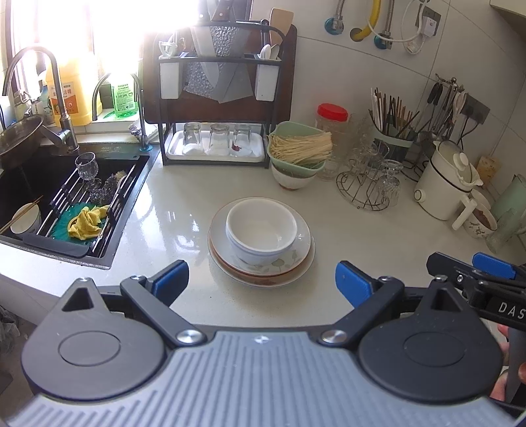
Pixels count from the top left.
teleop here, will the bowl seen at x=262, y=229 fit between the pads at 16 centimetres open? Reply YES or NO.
YES

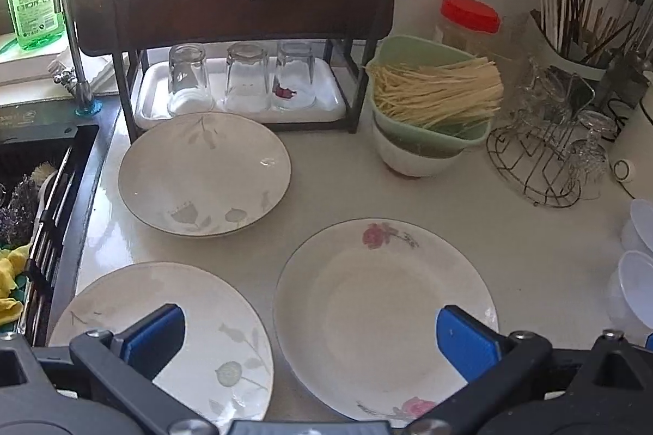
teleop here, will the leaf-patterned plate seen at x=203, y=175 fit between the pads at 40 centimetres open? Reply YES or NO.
YES

